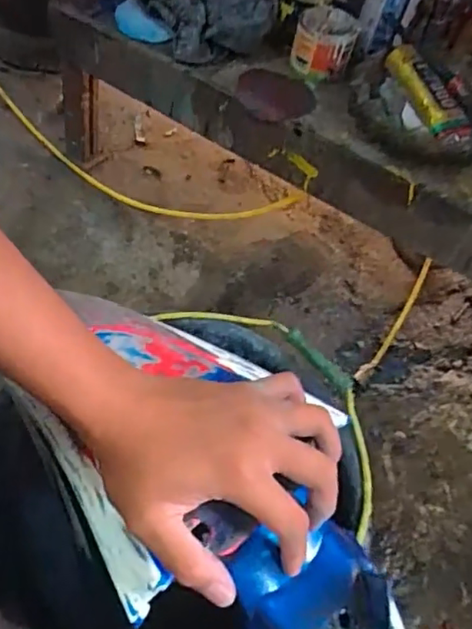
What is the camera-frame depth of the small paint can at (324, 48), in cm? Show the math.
Edge pixels: (325, 5), (325, 80)
True size across the view ≈ 9.4 cm
Size in pixels = 80 - 5 = 75 px
Focal length ≈ 580 px
Depth = focal length * true size / size in pixels = 580 * 9.4 / 75 = 72.7 cm
